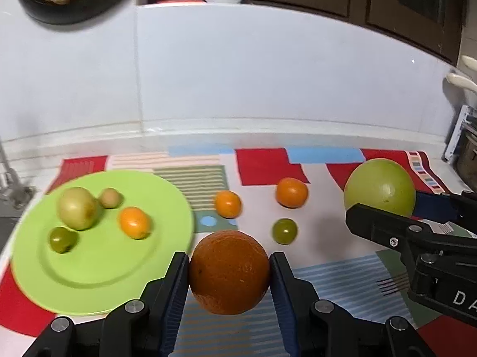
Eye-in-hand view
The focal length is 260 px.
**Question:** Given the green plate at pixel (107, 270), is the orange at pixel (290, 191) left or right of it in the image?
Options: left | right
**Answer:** right

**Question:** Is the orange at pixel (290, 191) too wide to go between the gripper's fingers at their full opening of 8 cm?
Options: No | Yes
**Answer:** No

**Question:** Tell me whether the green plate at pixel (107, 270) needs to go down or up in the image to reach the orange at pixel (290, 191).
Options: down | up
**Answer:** up

